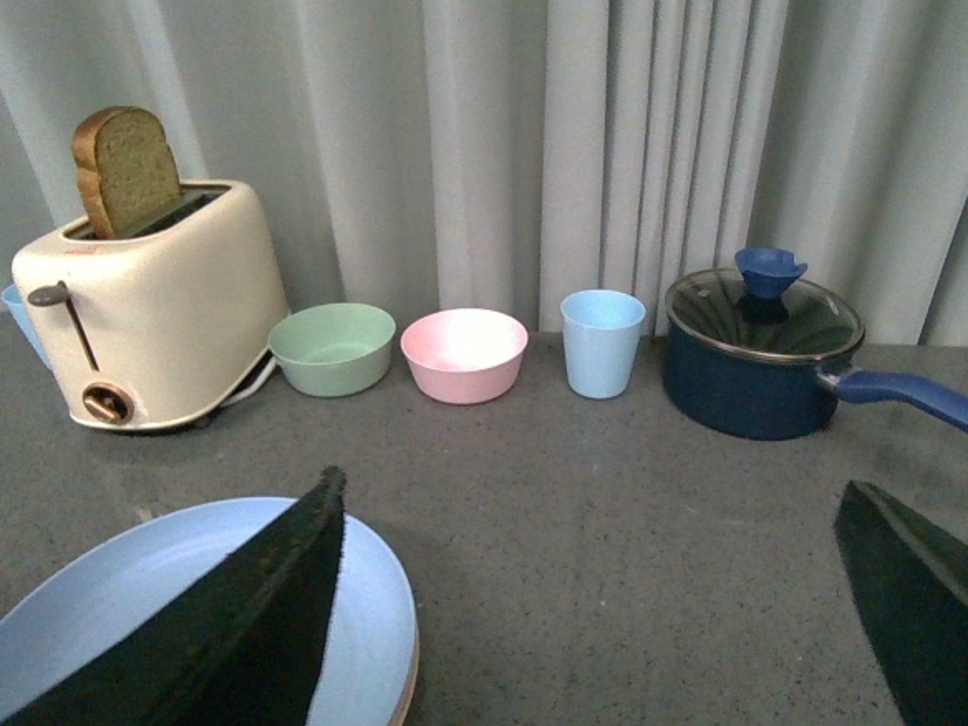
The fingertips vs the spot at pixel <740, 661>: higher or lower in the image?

The fingertips are higher in the image.

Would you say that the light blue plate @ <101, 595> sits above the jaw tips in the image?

No.

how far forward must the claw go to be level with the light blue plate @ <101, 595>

That'd be 19 cm.

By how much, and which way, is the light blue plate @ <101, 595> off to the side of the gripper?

Looks like 26 cm to the left.

